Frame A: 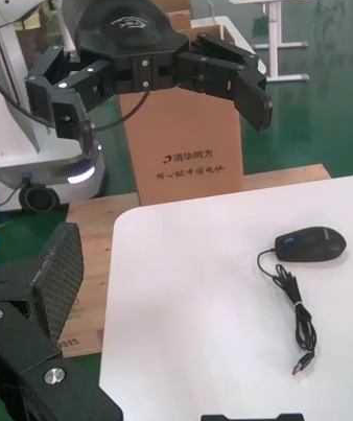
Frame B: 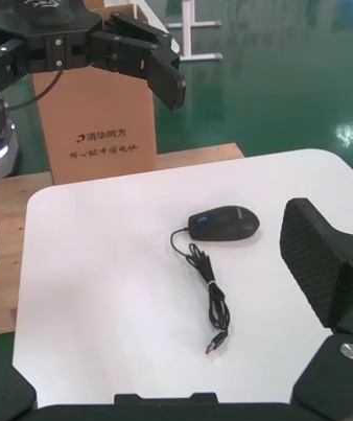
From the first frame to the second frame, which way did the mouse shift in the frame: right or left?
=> Left.
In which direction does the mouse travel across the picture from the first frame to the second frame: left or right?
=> Left.
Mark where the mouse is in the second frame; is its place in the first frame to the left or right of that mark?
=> Right.
